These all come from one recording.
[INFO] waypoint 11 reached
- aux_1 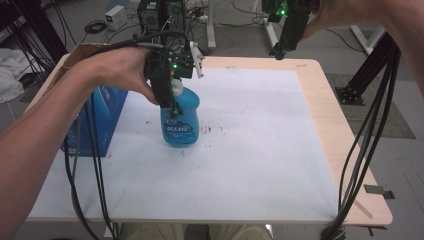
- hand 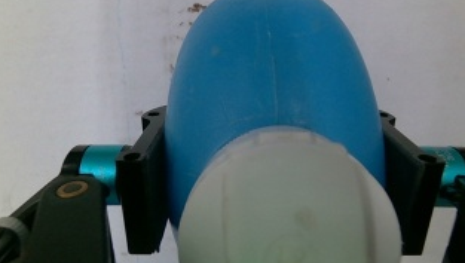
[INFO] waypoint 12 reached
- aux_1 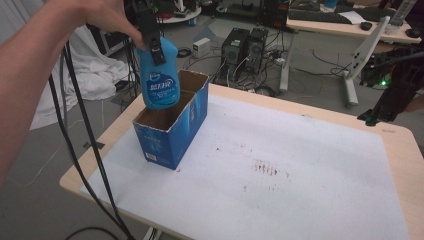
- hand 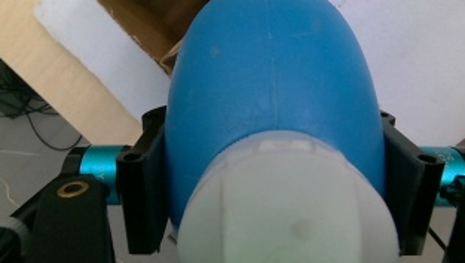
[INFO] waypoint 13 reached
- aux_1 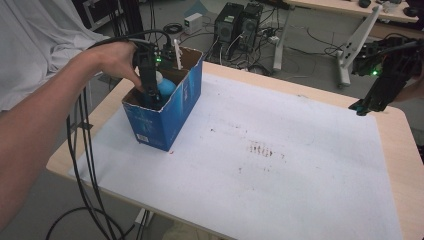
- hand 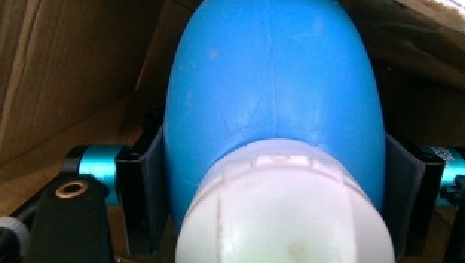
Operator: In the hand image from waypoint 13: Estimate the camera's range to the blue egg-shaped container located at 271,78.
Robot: 3.0 in
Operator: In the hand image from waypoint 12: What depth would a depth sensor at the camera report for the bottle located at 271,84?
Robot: 3.1 in
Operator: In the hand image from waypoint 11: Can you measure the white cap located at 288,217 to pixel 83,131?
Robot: 9.7 in
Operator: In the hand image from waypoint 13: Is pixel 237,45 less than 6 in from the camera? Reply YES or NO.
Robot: YES
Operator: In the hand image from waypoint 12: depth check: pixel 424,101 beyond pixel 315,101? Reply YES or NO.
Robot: YES
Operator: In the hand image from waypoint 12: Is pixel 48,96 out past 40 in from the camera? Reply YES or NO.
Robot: NO
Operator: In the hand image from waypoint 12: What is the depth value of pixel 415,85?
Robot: 14.9 in
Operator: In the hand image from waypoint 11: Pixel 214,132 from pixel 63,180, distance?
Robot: 1.5 in
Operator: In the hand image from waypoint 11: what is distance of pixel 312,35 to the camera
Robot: 3.5 in
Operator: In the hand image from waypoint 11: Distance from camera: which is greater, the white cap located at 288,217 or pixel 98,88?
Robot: pixel 98,88
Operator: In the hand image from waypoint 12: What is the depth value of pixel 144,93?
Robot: 17.0 in
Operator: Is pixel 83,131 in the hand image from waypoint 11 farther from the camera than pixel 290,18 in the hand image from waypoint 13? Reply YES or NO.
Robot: YES
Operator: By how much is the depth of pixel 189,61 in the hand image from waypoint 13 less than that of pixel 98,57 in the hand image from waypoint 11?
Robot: 6.6 in
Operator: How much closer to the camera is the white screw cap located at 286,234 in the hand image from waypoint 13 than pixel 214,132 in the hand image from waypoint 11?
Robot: 1.1 in
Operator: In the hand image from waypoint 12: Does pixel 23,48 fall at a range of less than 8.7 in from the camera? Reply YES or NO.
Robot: NO
